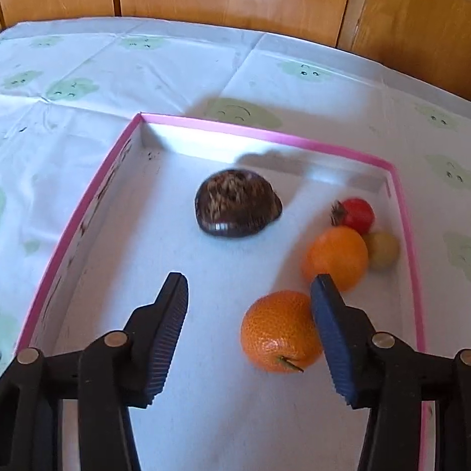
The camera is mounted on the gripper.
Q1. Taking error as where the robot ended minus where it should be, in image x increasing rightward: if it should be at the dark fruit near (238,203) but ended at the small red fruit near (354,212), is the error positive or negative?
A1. Positive

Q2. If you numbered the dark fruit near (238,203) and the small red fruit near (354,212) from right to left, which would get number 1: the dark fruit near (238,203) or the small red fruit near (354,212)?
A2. The small red fruit

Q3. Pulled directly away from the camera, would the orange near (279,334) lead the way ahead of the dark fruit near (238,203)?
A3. No

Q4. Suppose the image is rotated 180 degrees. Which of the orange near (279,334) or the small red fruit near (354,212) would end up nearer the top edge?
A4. The orange

